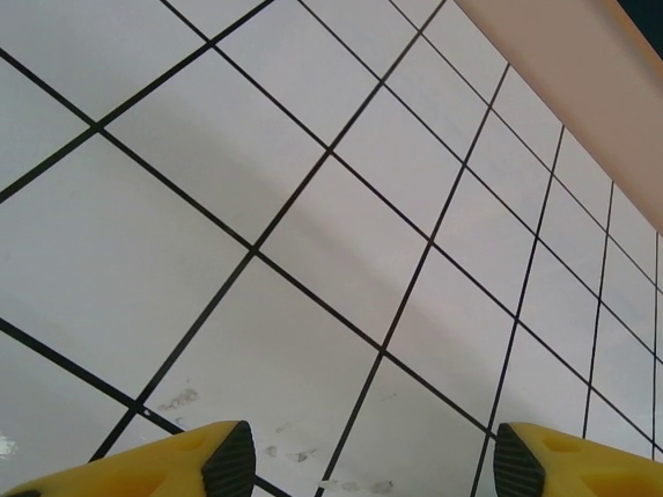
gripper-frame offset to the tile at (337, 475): left: 0.02 m, then down: 0.13 m, then forward: 0.10 m
